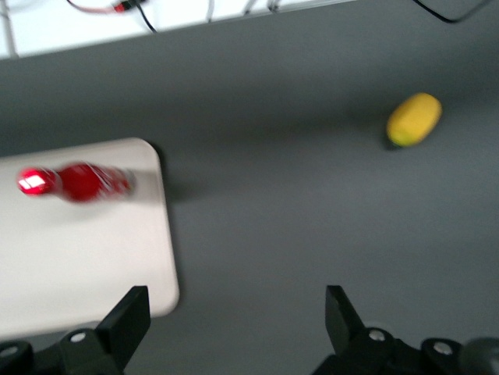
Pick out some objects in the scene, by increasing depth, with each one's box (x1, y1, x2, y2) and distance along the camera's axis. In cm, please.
- red bottle: [18, 162, 133, 202], 33.1 cm
- yellow mango: [387, 93, 442, 147], 42.0 cm
- white tray: [0, 138, 179, 340], 46.0 cm

